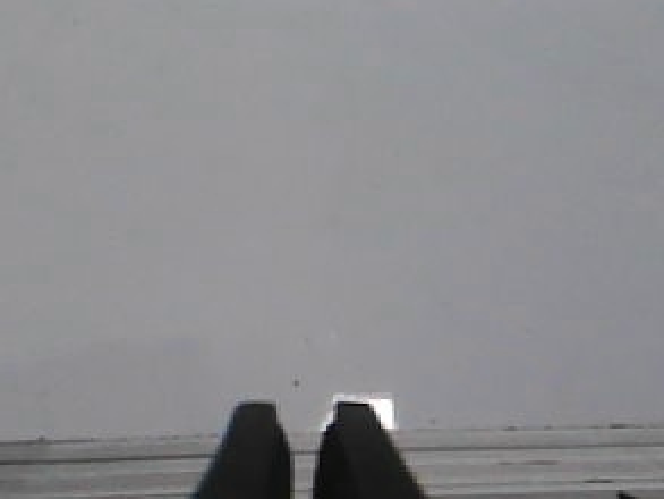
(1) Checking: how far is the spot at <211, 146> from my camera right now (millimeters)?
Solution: 189
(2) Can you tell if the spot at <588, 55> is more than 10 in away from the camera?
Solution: No
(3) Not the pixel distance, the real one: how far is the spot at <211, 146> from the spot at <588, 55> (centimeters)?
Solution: 7.0
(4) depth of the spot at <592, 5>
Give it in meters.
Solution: 0.201
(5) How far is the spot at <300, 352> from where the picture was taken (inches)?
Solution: 7.4
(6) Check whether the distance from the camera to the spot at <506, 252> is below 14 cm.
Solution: No
